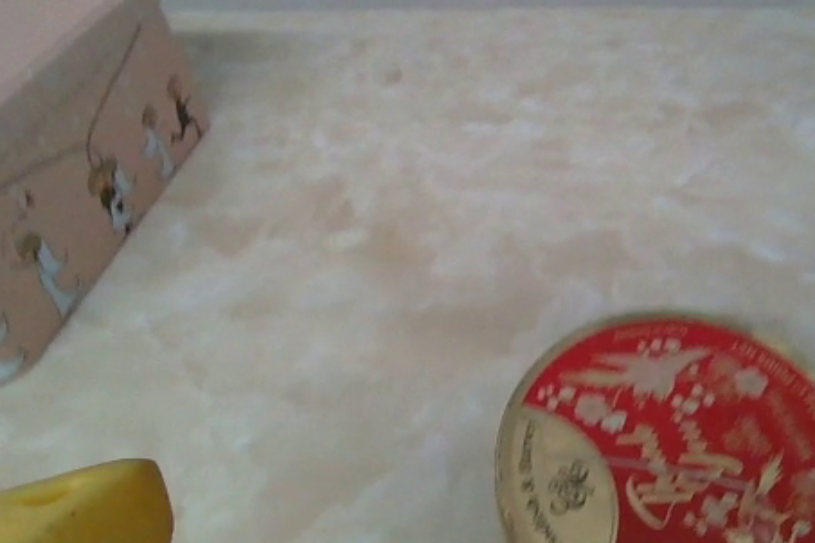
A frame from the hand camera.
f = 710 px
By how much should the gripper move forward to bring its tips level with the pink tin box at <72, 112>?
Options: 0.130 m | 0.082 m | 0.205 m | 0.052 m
0.205 m
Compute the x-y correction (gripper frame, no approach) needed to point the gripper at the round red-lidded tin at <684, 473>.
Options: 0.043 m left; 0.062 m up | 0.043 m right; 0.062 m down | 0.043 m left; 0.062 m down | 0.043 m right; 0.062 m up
0.043 m right; 0.062 m down
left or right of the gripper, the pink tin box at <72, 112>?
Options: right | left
left
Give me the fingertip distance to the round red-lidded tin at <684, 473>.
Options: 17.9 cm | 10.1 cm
10.1 cm
